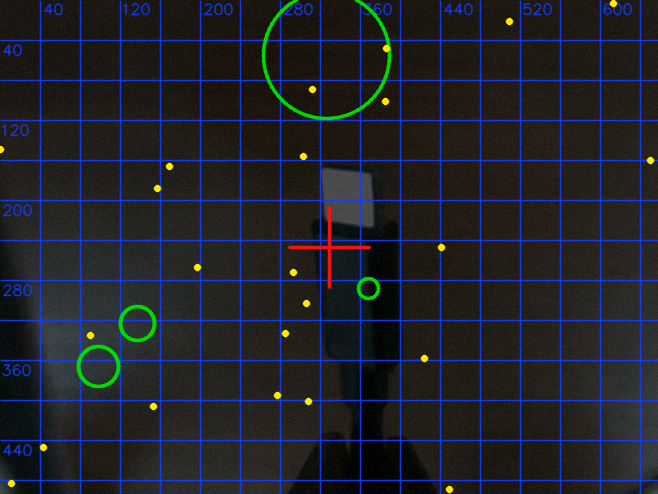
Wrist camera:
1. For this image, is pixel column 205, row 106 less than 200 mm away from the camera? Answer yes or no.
no
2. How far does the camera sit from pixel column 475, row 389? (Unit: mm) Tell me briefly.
Close to 399 mm.
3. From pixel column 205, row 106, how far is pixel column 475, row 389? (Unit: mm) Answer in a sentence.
The distance is about 246 mm.
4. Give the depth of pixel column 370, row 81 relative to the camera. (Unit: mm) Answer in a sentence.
I'd say 366 mm.
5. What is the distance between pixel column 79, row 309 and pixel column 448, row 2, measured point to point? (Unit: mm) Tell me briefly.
Somewhere around 328 mm.
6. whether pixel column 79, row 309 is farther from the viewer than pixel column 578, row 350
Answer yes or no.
yes
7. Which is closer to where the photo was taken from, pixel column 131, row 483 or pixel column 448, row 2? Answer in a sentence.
Pixel column 448, row 2 is in front.
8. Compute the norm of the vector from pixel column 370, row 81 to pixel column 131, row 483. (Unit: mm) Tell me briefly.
Just about 353 mm.
